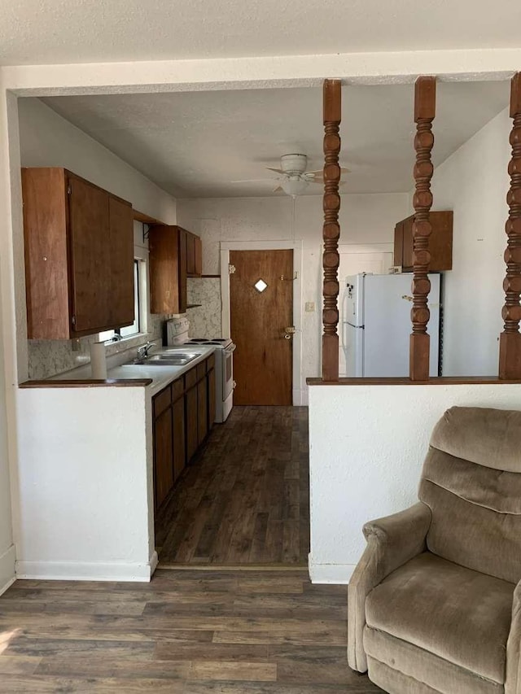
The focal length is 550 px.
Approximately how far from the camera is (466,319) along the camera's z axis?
4.39 m

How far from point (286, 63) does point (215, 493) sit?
9.39ft

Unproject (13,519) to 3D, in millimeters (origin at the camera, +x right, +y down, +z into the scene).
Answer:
(-1279, 894, 2854)

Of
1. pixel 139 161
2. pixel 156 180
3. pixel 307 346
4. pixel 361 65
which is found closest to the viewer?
pixel 361 65

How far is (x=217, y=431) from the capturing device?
580 cm

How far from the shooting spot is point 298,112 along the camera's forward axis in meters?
3.54

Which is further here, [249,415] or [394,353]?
[249,415]

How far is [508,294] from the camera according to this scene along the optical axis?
8.82 feet

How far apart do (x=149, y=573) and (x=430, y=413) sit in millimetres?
1642

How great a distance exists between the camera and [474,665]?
5.57 feet

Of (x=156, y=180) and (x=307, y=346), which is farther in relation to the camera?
(x=307, y=346)

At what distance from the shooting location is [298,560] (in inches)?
119

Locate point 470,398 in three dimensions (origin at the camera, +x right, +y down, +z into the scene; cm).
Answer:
(103, 25, 269)

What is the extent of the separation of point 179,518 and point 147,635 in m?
1.23

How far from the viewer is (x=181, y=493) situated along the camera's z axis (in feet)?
13.3

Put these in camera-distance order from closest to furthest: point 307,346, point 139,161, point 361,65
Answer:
point 361,65 < point 139,161 < point 307,346

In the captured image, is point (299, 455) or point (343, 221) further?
point (343, 221)

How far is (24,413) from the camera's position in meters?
2.81

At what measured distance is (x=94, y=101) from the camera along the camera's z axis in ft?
10.7

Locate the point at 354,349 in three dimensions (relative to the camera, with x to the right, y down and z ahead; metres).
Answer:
(0.90, 0.02, 5.26)

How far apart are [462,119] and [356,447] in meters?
2.47

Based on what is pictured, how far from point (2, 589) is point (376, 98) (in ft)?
11.1

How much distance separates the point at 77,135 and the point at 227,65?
1585 millimetres
